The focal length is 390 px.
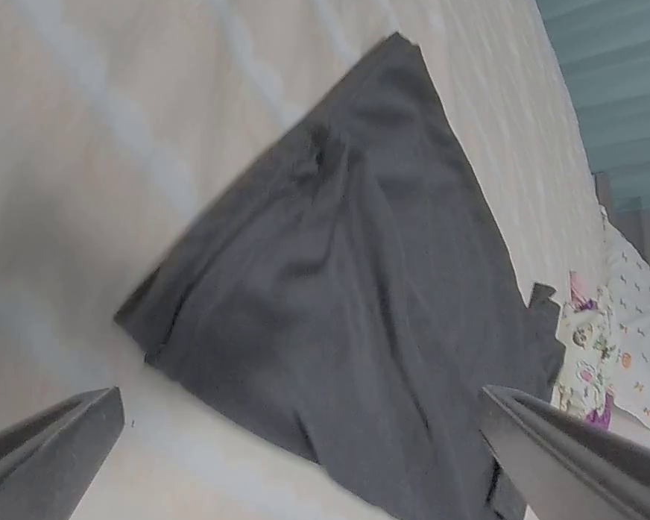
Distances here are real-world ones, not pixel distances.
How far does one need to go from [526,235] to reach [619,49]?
1.292 m

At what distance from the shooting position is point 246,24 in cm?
16.9

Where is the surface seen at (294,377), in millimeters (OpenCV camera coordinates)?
(-14, 55, 181)

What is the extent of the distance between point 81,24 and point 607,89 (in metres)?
1.796

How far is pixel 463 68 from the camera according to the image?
0.375 metres

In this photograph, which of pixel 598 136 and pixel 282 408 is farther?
pixel 598 136

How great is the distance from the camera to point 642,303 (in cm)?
120.6

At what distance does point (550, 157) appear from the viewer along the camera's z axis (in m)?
0.687

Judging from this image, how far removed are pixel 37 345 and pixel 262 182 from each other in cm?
11.6

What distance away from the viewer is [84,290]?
0.121 meters

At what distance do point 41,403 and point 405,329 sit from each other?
20.2 centimetres

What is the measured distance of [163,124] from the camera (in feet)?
0.464

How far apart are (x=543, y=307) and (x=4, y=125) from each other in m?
0.598

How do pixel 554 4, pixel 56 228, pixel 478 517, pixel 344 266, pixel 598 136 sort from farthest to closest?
pixel 598 136 → pixel 554 4 → pixel 478 517 → pixel 344 266 → pixel 56 228

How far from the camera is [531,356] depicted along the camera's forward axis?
485mm

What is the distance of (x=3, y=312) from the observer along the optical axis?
100 millimetres

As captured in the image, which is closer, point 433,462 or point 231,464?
point 231,464

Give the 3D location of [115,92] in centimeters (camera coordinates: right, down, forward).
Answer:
(-7.9, -6.2, 12.6)

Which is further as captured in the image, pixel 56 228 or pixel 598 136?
pixel 598 136

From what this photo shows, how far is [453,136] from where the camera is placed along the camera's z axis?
31.7cm

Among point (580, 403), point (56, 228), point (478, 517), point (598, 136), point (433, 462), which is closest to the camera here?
point (56, 228)

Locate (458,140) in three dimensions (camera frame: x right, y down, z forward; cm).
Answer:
(11.9, -10.2, 32.3)

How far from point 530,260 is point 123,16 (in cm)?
54.5
